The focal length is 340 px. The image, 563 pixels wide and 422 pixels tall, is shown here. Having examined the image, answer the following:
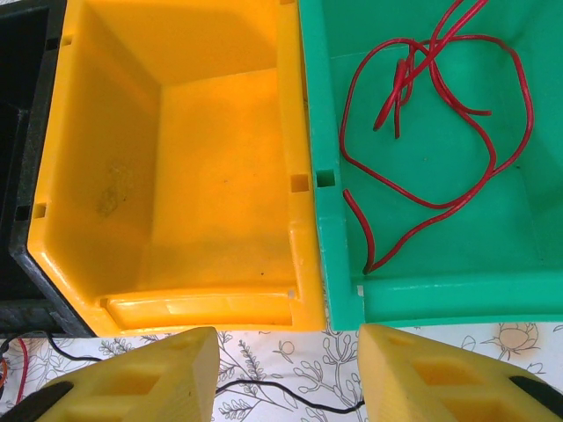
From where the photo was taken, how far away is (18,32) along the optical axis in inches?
7.63

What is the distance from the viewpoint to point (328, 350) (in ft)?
0.606

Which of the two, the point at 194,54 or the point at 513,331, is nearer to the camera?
the point at 513,331

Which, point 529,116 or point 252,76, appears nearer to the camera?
point 529,116

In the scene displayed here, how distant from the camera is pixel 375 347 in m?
0.077

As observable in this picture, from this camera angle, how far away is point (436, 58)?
0.694ft

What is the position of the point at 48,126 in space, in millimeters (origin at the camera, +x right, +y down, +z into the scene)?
(-109, -39, 157)

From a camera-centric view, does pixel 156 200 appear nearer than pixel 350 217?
No

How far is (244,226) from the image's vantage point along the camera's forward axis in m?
0.208

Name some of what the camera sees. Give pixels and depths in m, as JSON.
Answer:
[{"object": "yellow bin", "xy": [220, 177], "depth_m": 0.219}]

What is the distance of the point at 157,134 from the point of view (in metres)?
0.234

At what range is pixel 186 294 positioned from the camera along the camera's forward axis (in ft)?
0.524

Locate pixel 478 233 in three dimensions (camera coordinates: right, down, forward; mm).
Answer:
(104, 12, 183)

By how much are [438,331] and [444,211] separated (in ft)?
0.209

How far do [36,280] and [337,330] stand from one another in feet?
0.456

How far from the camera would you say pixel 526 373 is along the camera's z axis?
6.5 centimetres

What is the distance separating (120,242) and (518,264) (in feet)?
0.693

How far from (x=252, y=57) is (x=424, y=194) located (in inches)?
5.41
